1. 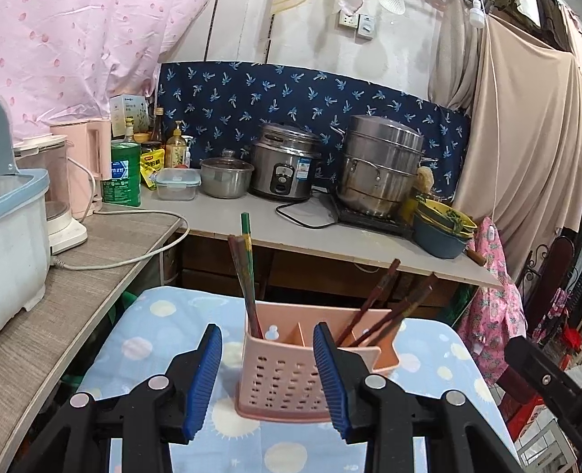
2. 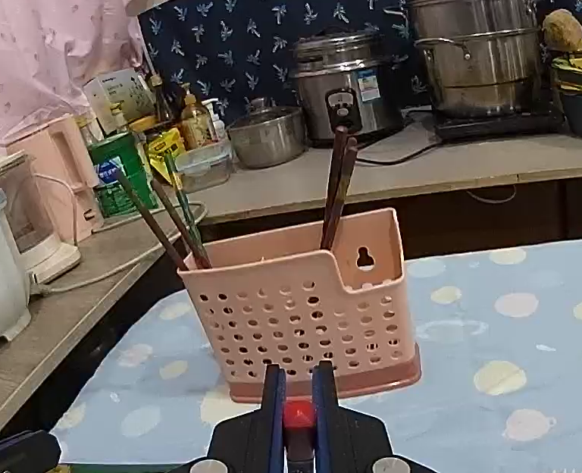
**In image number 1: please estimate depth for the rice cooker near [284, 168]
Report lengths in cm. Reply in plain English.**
As far as I can tell, the rice cooker near [284, 168] is 91.6 cm from the camera.

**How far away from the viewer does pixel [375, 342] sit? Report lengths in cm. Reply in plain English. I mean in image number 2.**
The range from the camera to pixel [375, 342] is 38.6 cm.

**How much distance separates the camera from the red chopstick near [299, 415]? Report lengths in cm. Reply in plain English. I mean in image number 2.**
Along the camera's viewing axis, the red chopstick near [299, 415] is 9.7 cm out.

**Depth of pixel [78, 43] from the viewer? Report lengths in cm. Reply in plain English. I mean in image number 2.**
Pixel [78, 43] lies at roughly 112.6 cm from the camera.

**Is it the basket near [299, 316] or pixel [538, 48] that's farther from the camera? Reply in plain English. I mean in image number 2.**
From the camera's viewpoint, the farther of the basket near [299, 316] and pixel [538, 48] is pixel [538, 48].

